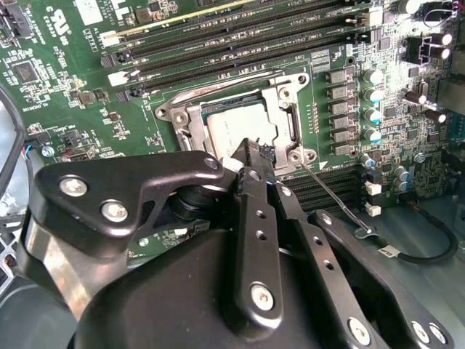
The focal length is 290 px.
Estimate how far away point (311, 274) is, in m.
0.08
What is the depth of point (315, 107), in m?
0.20
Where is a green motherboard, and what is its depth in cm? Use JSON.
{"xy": [320, 79], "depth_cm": 18.6}
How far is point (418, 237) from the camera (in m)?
0.21
